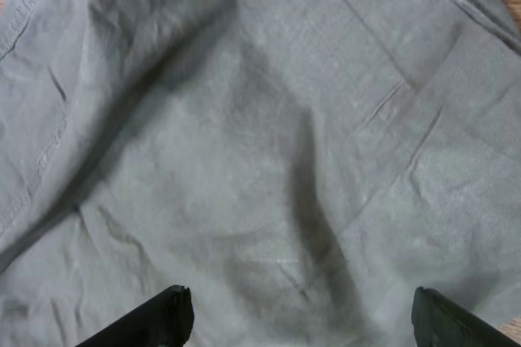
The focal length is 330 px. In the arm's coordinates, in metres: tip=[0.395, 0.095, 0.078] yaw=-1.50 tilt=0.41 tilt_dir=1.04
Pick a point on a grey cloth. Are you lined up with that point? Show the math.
Grey cloth: at (301, 157)
Spot straight below the gripper: (358, 216)
Error right in the image ≈ -0.033 m
Error up in the image ≈ 0.030 m
Image right, in the arm's axes = (cos(yaw), sin(yaw)) = (cos(-1.50), sin(-1.50)) = (0.071, -0.997)
Image up, in the arm's axes = (-sin(yaw), cos(yaw)) = (0.997, 0.071)
Move = error right × image right + error up × image up = -0.033 × (0.071, -0.997) + 0.030 × (0.997, 0.071) = (0.028, 0.035) m
New position = tip + move = (0.395, 0.095) + (0.028, 0.035) = (0.423, 0.130) m
Distance to move = √(0.028² + 0.035²) = 0.045 m
Lined up (within 0.02 m)? 0.045 ≥ 0.02, so no
